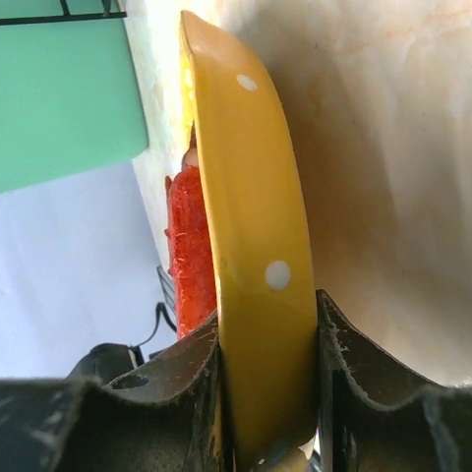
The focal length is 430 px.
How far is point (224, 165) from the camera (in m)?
0.10
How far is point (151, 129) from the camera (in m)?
0.44
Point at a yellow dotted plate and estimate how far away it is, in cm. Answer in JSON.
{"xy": [232, 108], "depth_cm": 10.5}
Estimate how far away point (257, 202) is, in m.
0.10
